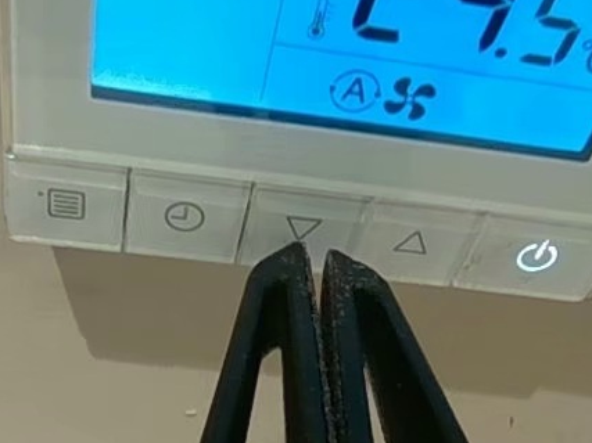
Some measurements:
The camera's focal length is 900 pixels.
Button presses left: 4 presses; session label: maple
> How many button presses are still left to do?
There are 4 presses left.
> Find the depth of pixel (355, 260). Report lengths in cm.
about 12.0cm
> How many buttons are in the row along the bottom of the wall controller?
There are five buttons in the row.
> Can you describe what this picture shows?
A black two-fingered gripper is held close to a pale wall-mounted controller with a lit blue display and a row of buttons beneath it.
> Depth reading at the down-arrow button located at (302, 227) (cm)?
about 12.1cm
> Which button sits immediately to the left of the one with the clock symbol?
The button with the lined menu symbol is just left of the clock button.
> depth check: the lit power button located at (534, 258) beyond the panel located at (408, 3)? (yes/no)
yes
